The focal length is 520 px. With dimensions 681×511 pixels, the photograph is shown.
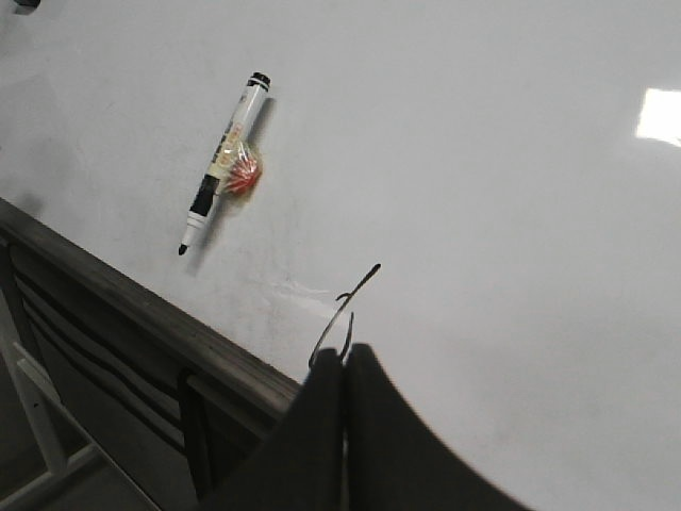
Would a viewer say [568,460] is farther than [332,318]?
No

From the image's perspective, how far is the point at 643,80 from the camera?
26.6 centimetres

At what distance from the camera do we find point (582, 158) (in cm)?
26.8

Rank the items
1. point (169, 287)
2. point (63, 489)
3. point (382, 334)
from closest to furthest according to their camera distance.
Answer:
point (382, 334) → point (169, 287) → point (63, 489)

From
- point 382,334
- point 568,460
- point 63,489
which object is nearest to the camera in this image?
point 568,460

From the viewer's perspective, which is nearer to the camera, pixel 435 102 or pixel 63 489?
pixel 435 102

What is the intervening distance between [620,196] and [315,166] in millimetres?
182

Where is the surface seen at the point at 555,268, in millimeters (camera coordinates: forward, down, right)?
(261, 12, 105)

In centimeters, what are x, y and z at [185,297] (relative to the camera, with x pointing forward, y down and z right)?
(37.7, 3.8, -11.5)

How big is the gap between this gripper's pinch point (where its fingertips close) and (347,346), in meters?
0.183

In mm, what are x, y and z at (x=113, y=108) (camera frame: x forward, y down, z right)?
(491, -127, -217)

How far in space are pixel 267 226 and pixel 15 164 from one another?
1.207ft

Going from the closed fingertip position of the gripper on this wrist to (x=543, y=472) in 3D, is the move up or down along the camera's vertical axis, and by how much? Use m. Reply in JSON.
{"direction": "down", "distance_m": 0.071}

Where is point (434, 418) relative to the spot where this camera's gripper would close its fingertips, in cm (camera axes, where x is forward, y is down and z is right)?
(14.8, 5.7, 4.5)

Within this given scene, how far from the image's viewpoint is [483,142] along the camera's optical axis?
0.295 m

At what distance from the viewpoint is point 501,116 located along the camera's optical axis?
0.294 meters

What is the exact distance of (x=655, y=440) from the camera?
0.727 ft

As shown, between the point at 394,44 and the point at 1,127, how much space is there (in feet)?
1.631

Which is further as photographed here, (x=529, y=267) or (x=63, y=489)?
(x=63, y=489)

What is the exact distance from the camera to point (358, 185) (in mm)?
326

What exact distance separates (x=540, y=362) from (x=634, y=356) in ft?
0.132

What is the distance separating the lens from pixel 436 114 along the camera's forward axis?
0.313 metres

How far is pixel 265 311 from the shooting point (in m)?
0.336

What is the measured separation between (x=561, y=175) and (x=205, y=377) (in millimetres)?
258

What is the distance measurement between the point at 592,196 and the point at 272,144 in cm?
21.3

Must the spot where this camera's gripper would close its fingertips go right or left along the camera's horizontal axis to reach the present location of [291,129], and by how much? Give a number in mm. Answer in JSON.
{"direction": "left", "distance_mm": 39}

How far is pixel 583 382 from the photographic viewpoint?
24.1 centimetres
